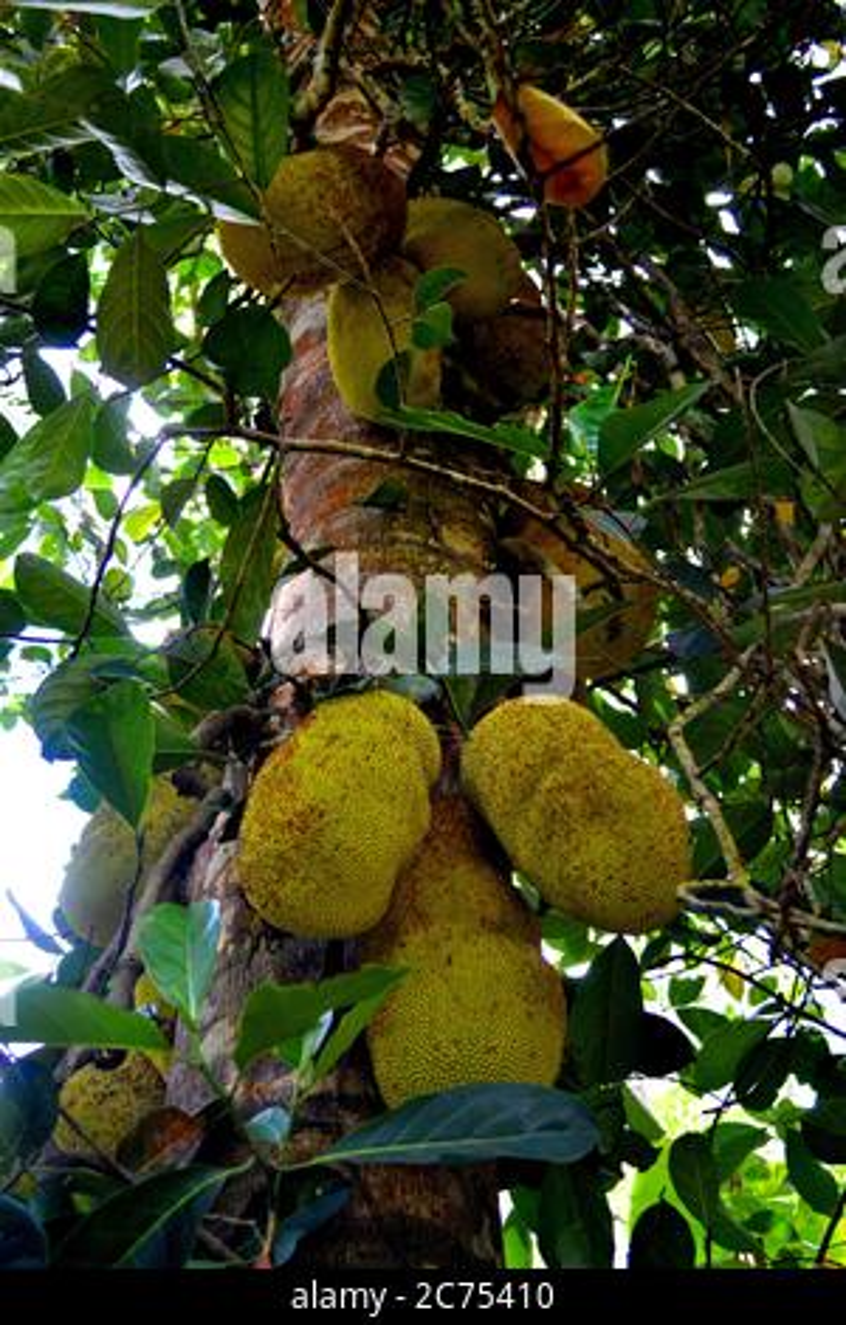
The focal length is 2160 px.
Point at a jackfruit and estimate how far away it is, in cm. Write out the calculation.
Location: (339, 816)
Opposite edges: (283, 928), (396, 694)
Size in the image = √((396 − 283)² + (928 − 694)²) = 260 px
True size ≈ 33.0 cm
Distance = focal length × true size / size in the image = 2160 × 33.0 / 260 = 274.2 cm
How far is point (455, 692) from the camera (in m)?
3.112
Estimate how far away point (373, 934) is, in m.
2.821
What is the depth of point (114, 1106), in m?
2.855
